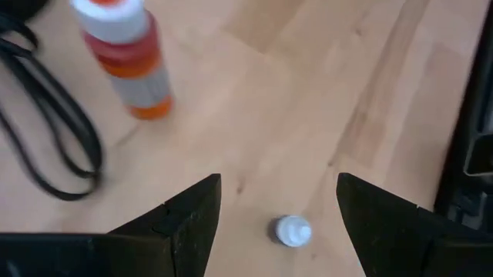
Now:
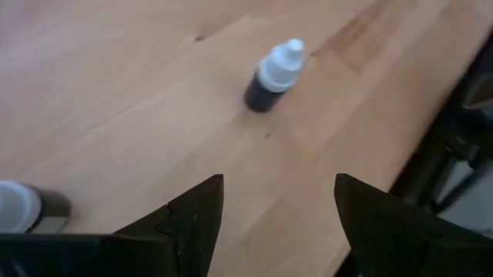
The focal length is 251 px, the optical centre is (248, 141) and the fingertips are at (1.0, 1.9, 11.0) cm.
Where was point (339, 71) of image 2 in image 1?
[354, 172]
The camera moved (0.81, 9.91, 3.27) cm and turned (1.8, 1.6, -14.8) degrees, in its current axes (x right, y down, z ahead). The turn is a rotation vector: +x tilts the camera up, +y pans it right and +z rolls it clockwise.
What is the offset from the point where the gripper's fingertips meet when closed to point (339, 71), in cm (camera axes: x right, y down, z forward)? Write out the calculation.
Match in image 1: (354, 172)
Lens distortion: small
Without the rotation = (354, 172) rotated by (-1.8, -1.6, 14.8) degrees = (334, 205)
Parallax in y = 205 - 71 = 134 px
Pixels from centre = 205 - 141 = 64 px
Depth = (focal length × move down - pixels from centre × move ahead) / parallax = (251 × 9.91 - 64 × 3.27) / 134 = (2487.41 - 209.28) / 134 = 2278.13 / 134 = 17.0 cm
Right of the camera = (x - centre x) × depth / focal length = (339 - 248) × 17.0 / 251 = 6.2 cm
Down from the camera = (y - centre y) × depth / focal length = (71 - 141) × 17.0 / 251 = -4.7 cm
Offset = (right, down, depth) - fingertips = (6.2, -4.7, 17.0) - (1.0, 1.9, 11.0) = (5.2, -6.6, 6.0) cm
Would the fingertips close on that exact spot? no
